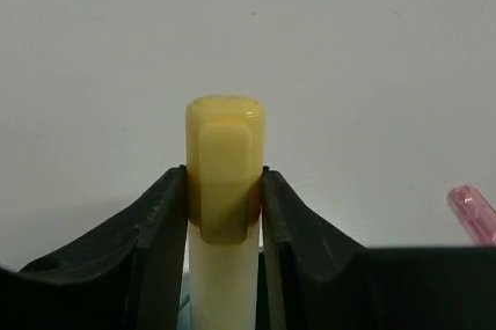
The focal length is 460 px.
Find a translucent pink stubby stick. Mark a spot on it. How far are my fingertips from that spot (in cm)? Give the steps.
Where the fingertips would meet: pixel (223, 182), depth ~ 14.9 cm
Translucent pink stubby stick: pixel (478, 217), depth ~ 32.6 cm
Forward = object depth - fingertip depth = 32.6 - 14.9 = 17.7 cm
Right of the fingertips ~ 17.5 cm
Down from the fingertips ~ 4.8 cm
Distance = sqrt(forward**2 + right**2 + down**2) = sqrt(17.7**2 + 17.5**2 + 4.8**2) = 25.3 cm
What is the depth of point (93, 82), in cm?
28.5
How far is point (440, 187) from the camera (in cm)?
33.5
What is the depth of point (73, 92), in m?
0.279
